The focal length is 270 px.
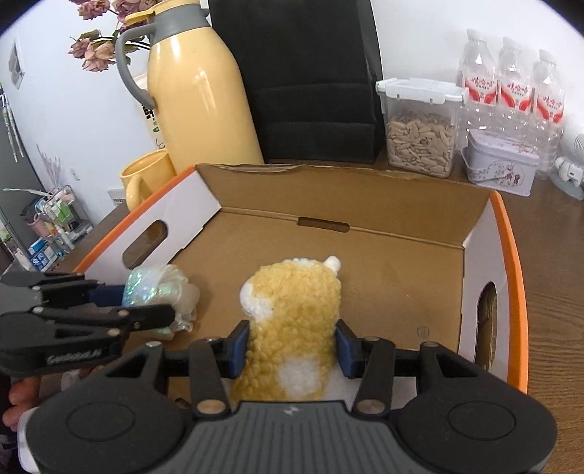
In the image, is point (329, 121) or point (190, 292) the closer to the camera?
point (190, 292)

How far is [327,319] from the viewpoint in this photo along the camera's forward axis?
0.127m

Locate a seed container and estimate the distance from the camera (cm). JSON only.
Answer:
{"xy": [419, 127], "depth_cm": 29.6}

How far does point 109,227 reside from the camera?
40.9 centimetres

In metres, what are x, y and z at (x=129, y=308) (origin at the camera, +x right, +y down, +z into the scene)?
(-0.114, 0.032, 0.164)

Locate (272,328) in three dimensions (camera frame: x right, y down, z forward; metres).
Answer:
(-0.010, 0.030, 0.122)

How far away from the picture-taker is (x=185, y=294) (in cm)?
20.9

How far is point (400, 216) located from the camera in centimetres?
23.9

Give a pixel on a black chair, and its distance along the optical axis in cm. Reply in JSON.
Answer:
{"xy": [303, 79], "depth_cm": 33.6}

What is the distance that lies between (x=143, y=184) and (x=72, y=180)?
1.473m

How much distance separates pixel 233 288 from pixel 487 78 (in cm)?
45.2

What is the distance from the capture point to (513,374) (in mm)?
84

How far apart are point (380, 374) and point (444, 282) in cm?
17.2

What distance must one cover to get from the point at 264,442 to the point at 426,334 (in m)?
0.173

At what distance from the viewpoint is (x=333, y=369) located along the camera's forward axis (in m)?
0.116

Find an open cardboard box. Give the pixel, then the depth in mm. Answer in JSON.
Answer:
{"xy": [365, 204], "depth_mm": 247}

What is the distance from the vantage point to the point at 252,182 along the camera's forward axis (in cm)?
28.0

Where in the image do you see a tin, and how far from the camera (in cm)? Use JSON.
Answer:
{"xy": [500, 164], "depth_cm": 26.5}

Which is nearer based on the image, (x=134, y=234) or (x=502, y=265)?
(x=502, y=265)

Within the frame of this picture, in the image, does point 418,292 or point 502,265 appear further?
point 418,292

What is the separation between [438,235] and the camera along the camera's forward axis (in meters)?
0.235
